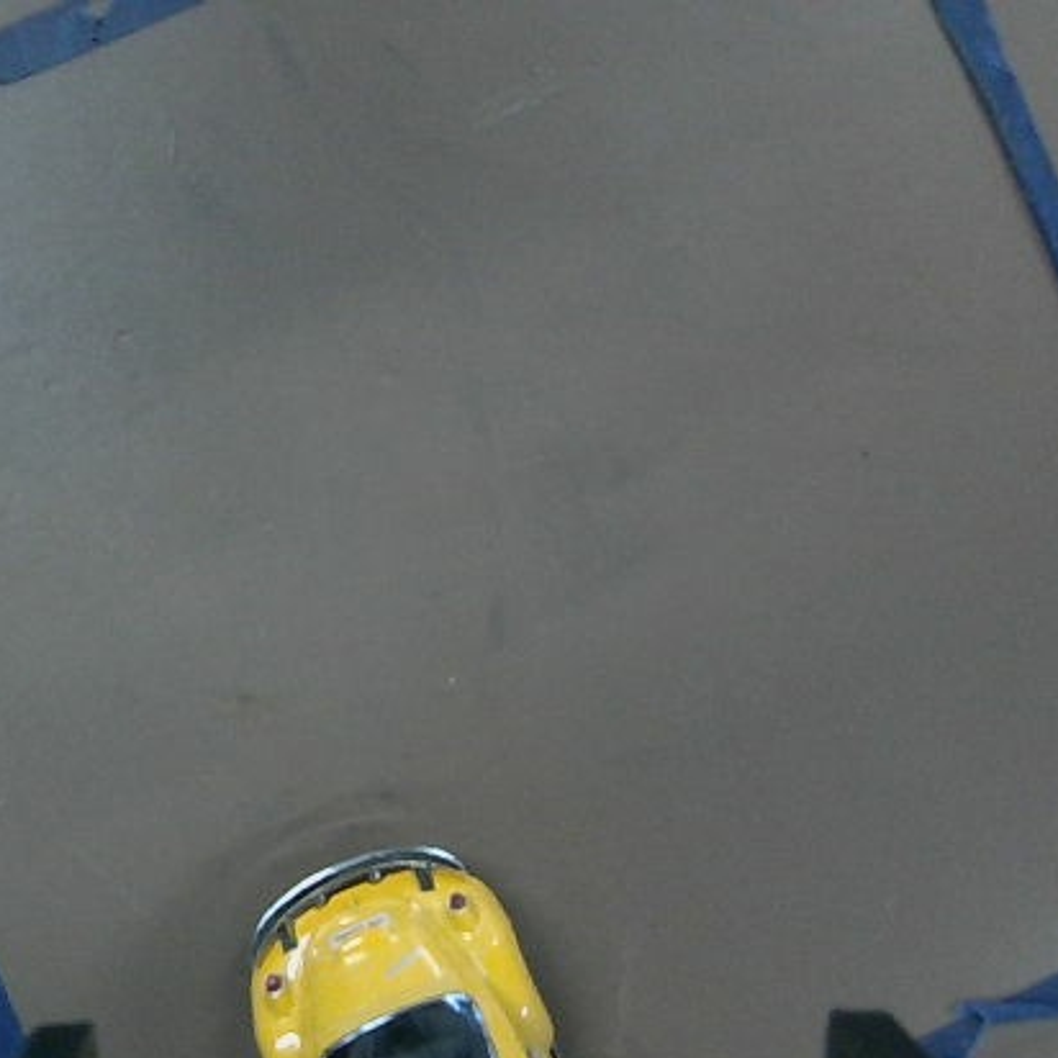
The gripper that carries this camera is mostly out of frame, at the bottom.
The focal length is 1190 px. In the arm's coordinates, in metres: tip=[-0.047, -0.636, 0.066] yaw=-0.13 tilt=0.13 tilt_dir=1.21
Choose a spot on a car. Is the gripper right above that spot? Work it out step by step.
Car: pixel (401, 1025)
Spot straight below the gripper: (435, 986)
Offset right in the picture ≈ -0.005 m
Offset up in the picture ≈ -0.006 m
Picture right, in the arm's axes = (cos(yaw), sin(yaw)) = (cos(-0.13), sin(-0.13)) = (0.992, -0.130)
Picture up, in the arm's axes = (-sin(yaw), cos(yaw)) = (0.130, 0.992)
Move = offset right · picture right + offset up · picture up = -0.005 · (0.992, -0.130) + (-0.006) · (0.130, 0.992) = (-0.006, -0.005) m
New position = tip + move = (-0.047, -0.636) + (-0.006, -0.005) = (-0.053, -0.641) m
Length of the move = √((-0.006)² + (-0.005)²) = 0.008 m
Lined up (within 0.02 m)? 0.008 < 0.02, so yes
